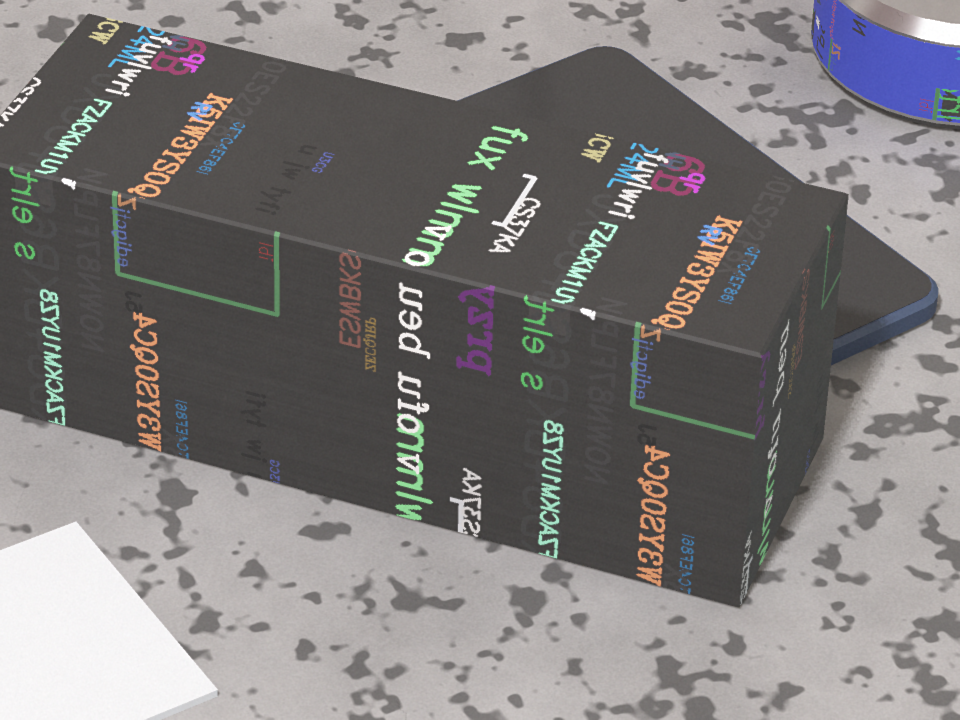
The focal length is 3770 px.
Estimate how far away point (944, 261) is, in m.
1.02
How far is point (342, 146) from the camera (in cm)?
92.1
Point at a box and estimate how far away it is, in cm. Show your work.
Position in the image: (417, 303)
Endpoints: (357, 504), (453, 100)
Span in pixels = sqrt((453 - 357)**2 + (504 - 100)**2) = 415 px
Physical span ~ 10.3 cm
Depth = focal length * physical span / span in pixels = 3770 * 10.3 / 415 = 93.6 cm
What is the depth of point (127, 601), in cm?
90.2
